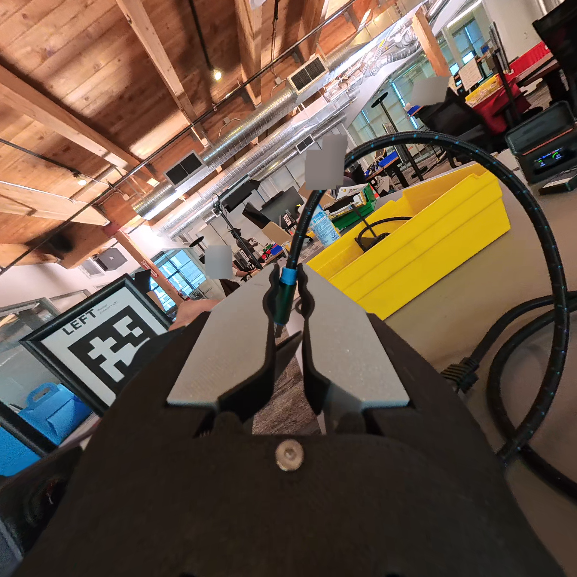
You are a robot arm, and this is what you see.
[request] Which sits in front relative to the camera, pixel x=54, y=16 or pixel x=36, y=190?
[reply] Pixel x=54, y=16.
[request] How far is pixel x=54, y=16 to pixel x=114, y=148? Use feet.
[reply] ~4.9 ft.
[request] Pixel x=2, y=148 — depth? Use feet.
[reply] ~8.6 ft.
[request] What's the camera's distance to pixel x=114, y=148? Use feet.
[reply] ~11.1 ft.
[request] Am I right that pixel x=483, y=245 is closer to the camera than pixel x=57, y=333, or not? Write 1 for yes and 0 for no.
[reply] 1
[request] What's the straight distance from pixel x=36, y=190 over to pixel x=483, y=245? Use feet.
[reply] ~16.7 ft.
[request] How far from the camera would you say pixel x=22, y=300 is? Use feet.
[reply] ~12.0 ft.
